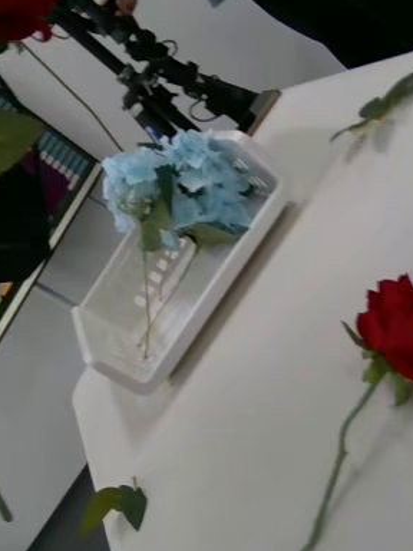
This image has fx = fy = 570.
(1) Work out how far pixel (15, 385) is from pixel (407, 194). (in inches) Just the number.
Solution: 93.6
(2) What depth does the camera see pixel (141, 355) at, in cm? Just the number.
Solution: 88.3
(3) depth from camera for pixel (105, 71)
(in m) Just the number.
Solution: 2.471
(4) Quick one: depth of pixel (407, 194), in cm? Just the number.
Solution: 57.7
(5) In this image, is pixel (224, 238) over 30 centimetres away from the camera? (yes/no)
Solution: yes
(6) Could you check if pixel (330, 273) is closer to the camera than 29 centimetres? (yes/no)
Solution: no
